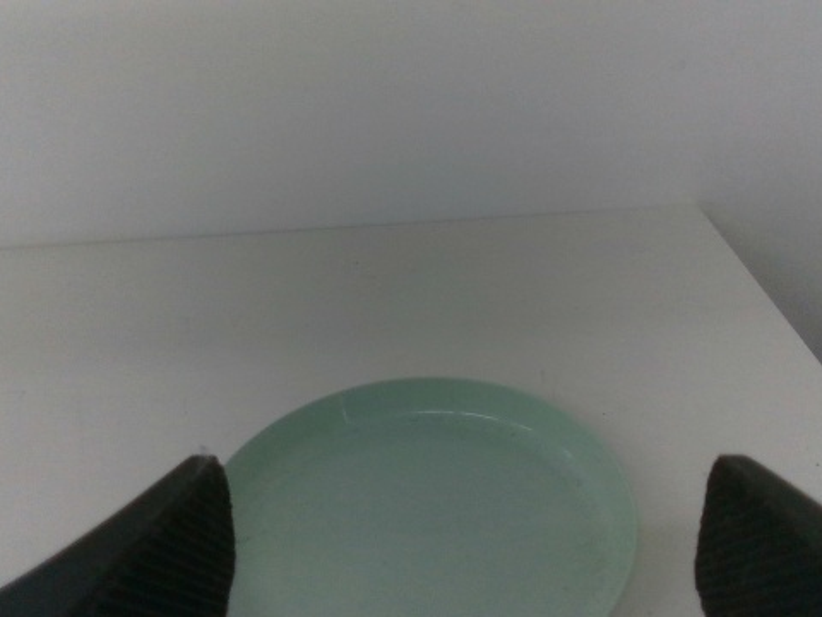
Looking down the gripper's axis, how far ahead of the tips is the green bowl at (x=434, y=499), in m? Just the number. 0.210
